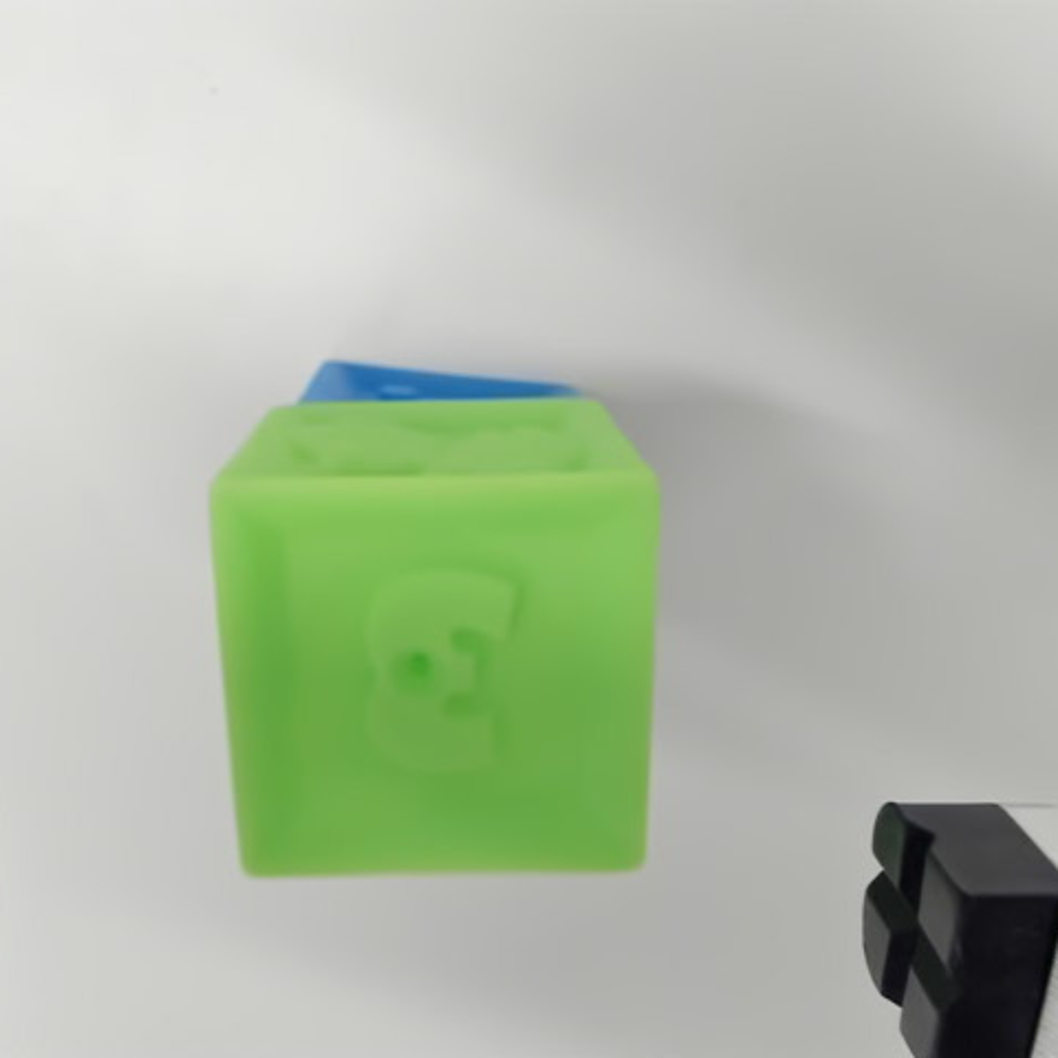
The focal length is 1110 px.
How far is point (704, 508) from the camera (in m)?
0.24
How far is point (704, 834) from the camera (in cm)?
26.7
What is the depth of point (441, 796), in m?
0.15
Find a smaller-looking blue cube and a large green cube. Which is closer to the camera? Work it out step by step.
Smaller-looking blue cube: pixel (342, 380), depth ≈ 22.3 cm
Large green cube: pixel (437, 567), depth ≈ 13.9 cm
Depths: 13.9 < 22.3
Answer: large green cube
